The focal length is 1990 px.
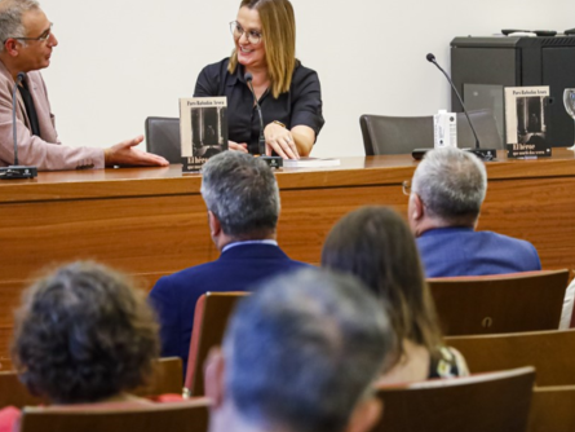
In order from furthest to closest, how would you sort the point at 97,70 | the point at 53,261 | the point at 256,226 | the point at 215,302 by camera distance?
1. the point at 97,70
2. the point at 53,261
3. the point at 256,226
4. the point at 215,302

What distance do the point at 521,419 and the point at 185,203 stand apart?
3.70 meters

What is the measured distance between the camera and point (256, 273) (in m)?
4.70

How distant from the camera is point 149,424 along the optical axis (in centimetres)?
260

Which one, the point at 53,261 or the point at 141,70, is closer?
the point at 53,261

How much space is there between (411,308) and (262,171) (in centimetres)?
159

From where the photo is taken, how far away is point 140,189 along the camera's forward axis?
6450 millimetres

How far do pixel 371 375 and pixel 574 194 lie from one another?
18.5ft

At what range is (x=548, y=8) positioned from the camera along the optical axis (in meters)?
12.9

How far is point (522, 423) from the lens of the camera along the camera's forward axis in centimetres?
294

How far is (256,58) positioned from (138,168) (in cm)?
93

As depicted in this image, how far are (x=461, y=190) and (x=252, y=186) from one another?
58cm

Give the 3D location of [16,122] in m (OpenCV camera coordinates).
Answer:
(-0.93, -0.32, 6.87)

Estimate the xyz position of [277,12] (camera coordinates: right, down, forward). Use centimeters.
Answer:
(-4, -80, 781)

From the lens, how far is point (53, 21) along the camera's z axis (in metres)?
11.2

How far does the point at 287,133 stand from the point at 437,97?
5339 millimetres

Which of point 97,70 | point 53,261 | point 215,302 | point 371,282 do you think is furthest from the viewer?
point 97,70

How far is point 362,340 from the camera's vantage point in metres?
1.61

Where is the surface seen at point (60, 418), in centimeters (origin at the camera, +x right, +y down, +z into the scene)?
(-29, 26, 251)

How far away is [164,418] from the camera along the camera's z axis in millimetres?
2613

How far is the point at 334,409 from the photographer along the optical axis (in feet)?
5.23

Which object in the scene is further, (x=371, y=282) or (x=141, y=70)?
(x=141, y=70)

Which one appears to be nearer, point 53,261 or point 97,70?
point 53,261
